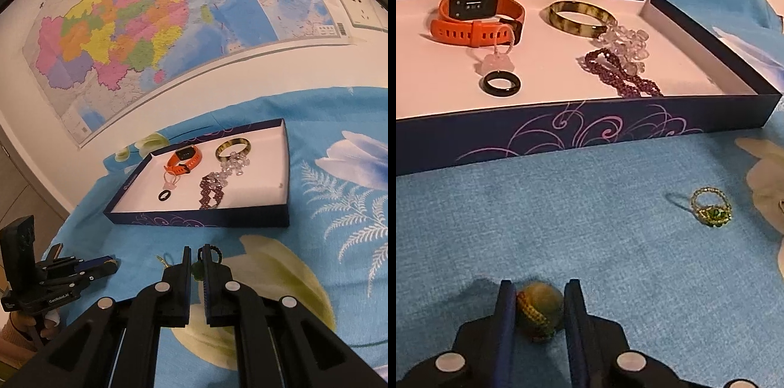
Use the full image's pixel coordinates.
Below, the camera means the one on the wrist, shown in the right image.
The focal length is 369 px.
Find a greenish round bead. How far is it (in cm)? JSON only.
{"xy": [539, 308], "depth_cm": 12.0}
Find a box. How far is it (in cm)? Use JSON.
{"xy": [534, 140], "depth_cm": 17.2}
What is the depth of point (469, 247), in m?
0.142
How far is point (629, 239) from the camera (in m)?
0.156
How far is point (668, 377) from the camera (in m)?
0.072
